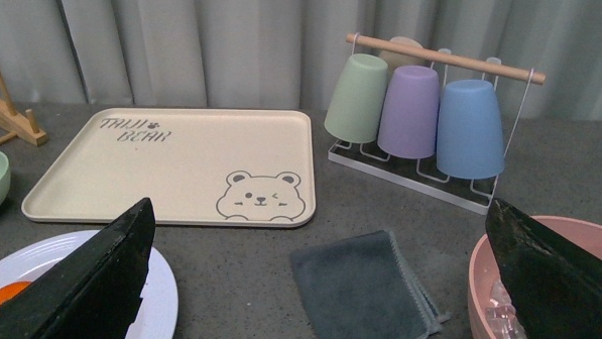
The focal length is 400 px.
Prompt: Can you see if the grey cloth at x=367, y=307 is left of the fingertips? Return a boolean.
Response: false

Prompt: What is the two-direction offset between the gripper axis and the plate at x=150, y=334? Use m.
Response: 0.12 metres to the left, 0.27 metres down

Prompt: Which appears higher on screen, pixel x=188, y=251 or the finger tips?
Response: the finger tips

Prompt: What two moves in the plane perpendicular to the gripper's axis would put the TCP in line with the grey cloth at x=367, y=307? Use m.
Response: 0.08 metres to the right, 0.28 metres down

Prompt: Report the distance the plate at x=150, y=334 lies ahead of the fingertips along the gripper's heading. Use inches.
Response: ~5 inches

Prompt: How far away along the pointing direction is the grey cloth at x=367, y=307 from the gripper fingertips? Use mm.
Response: ~169 millimetres

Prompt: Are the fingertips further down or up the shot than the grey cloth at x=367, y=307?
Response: up

